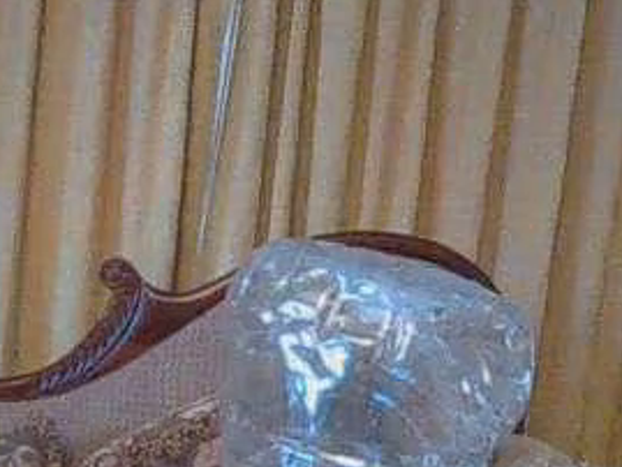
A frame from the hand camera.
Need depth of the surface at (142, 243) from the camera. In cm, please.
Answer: 222.4 cm
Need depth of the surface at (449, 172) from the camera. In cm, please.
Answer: 235.3 cm
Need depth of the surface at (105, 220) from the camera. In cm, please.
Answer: 224.3 cm
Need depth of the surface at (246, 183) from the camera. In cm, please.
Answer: 225.5 cm
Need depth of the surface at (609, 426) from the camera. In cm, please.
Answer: 237.3 cm
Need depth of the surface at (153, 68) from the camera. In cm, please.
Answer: 225.0 cm
